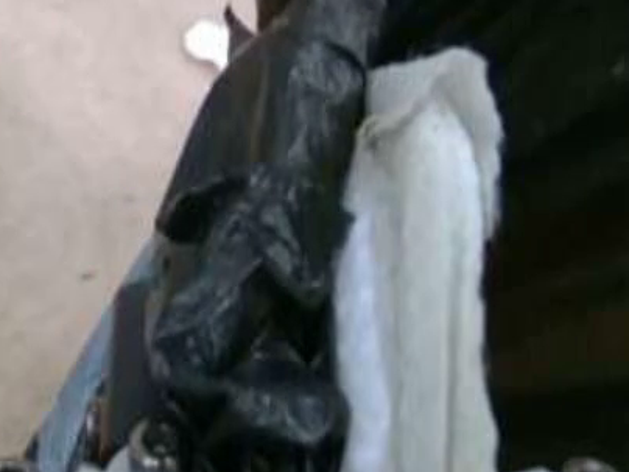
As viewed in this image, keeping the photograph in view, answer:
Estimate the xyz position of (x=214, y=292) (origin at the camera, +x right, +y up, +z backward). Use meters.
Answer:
(-0.014, -0.006, -0.102)

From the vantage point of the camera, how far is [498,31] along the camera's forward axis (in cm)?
18.1

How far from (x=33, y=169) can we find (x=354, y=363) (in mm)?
622

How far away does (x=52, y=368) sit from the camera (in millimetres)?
566

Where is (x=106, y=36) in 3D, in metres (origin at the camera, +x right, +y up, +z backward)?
(-0.234, 0.169, -0.832)

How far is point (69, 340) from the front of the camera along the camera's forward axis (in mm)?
587

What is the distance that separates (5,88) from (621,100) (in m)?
0.637

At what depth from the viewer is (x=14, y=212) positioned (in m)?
0.628

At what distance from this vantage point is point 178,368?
3.90 inches

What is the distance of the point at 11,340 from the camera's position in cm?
55.8

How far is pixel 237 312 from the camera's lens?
0.103 m

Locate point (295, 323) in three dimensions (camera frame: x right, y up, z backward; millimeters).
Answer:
(-3, -9, -108)

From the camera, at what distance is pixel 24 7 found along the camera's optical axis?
0.789 metres

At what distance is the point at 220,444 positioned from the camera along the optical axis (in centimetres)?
9.9

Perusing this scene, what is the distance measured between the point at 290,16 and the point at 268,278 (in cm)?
3.4
